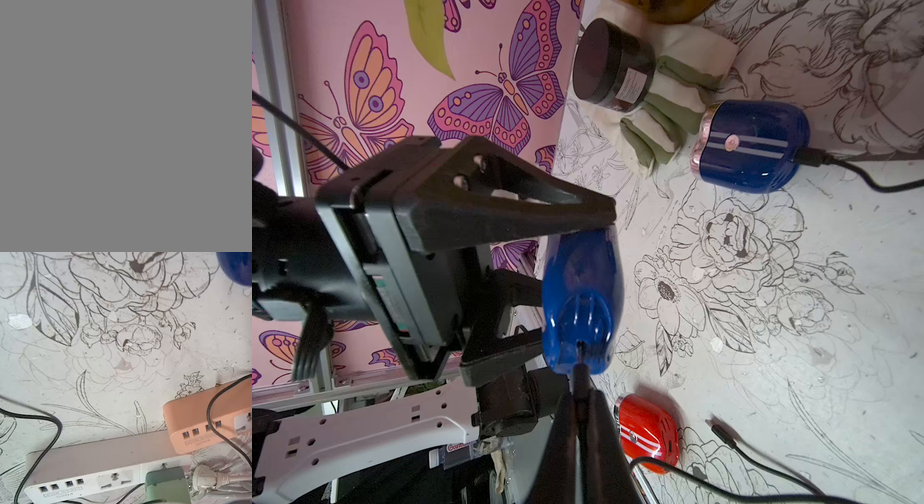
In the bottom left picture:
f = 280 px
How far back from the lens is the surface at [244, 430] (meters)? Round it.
0.26 meters
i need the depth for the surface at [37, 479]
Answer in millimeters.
284 millimeters
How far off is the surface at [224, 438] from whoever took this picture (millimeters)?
247 millimeters
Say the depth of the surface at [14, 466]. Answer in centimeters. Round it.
31 centimeters
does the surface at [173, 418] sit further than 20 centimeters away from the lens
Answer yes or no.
Yes
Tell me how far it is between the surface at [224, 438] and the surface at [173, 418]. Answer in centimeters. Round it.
5 centimeters
